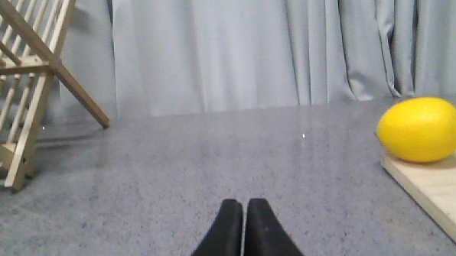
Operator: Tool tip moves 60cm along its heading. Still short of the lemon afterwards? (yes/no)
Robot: no
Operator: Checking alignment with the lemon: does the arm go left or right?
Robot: right
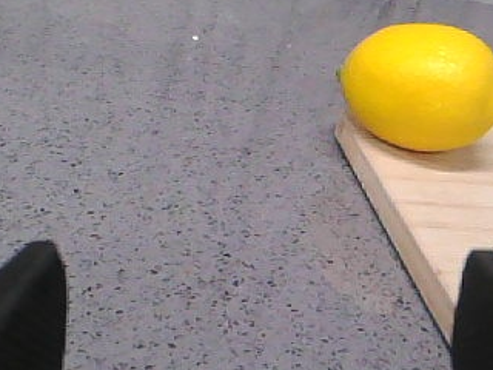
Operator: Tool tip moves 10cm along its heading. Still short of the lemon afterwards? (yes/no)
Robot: yes
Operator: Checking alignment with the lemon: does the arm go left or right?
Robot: right
